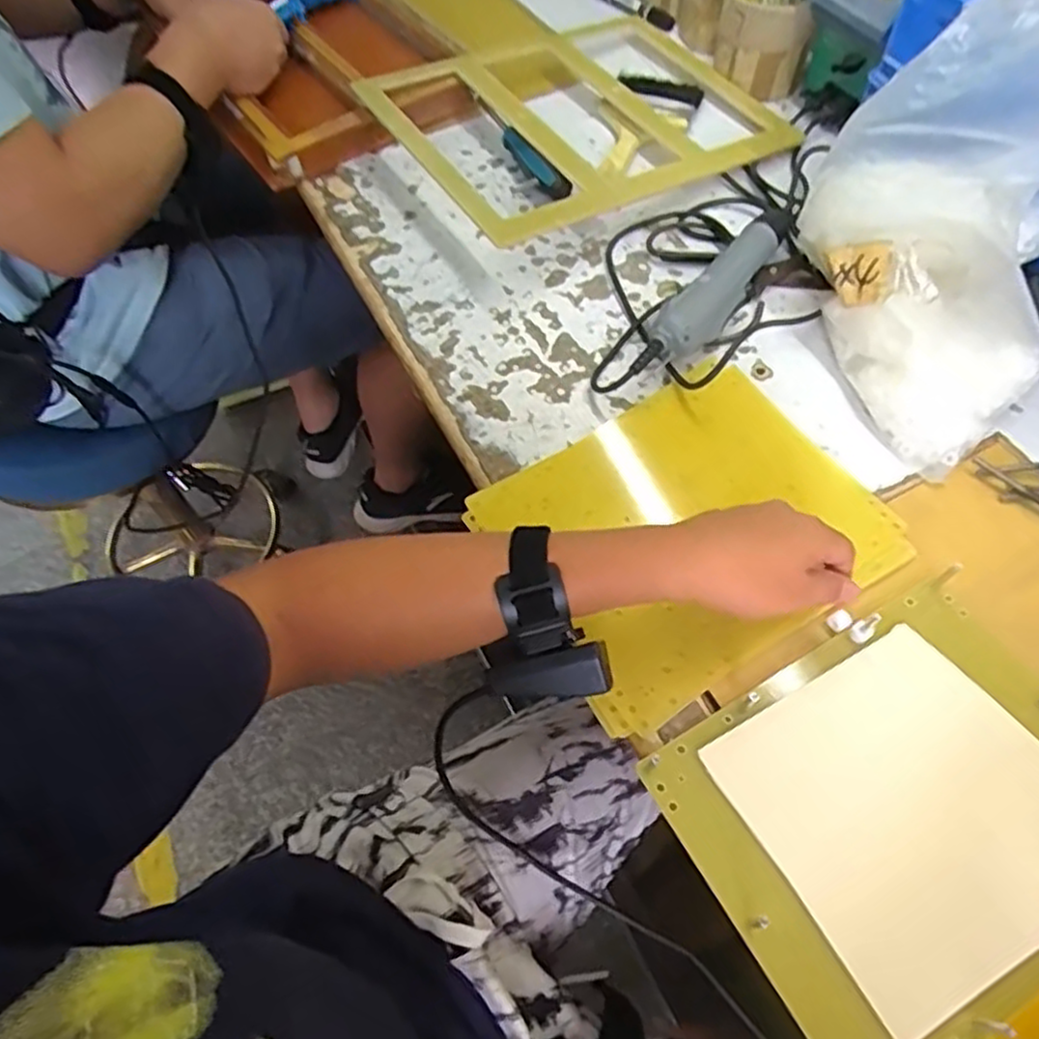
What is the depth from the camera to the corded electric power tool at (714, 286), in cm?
58.8
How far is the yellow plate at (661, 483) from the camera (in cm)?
50.0
